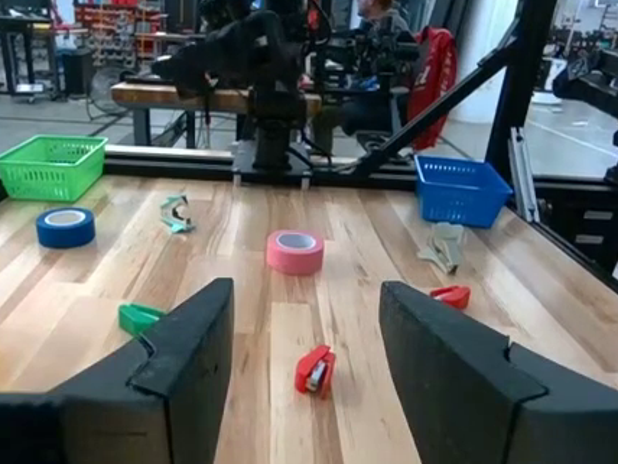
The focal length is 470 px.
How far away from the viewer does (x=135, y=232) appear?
1.792 ft

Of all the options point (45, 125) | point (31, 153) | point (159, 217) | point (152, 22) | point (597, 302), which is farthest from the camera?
point (45, 125)

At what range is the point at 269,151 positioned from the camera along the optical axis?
2.411ft

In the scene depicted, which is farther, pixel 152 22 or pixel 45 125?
pixel 45 125

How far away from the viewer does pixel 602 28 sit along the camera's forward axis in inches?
146.09

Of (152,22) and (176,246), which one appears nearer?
(176,246)

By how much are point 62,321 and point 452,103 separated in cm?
60.7

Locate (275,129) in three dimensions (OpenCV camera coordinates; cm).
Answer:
(-5.4, -15.9, 72.2)

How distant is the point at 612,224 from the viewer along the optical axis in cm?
82.3

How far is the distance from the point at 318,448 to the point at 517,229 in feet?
1.592

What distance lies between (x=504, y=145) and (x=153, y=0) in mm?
3129

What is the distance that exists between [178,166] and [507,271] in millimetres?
497

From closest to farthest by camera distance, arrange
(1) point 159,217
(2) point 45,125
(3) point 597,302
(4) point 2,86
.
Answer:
(3) point 597,302 → (1) point 159,217 → (2) point 45,125 → (4) point 2,86

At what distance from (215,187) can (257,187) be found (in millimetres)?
66

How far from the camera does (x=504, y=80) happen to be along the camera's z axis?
724mm

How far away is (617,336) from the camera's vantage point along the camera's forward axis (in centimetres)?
44.2

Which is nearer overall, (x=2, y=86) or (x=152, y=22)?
(x=152, y=22)

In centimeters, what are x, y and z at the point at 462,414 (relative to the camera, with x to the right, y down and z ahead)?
(2.3, 2.8, 7.4)

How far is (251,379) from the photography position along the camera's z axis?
33.9 cm

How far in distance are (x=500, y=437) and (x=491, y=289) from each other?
465 mm

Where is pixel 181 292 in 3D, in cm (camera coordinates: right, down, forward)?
(-12.2, 5.7, 43.6)

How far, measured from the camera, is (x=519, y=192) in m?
0.730

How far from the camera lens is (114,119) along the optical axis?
3.508 metres
